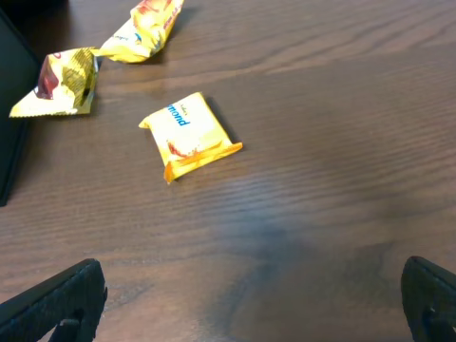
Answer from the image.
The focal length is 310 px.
the yellow snack seen at (62,95) horizontal side vs hand ... left
the yellow Le-mond packet seen at (190,136) L/R of the jaws ... left
the yellow Le-mond packet seen at (190,136) offset from the fingertips along pointing direction ... 0.15 m
Up/down to aim the jaws at the yellow snack seen at (62,95) (camera frame) ... up
end effector to the yellow snack seen at (62,95) axial ... 0.19 m
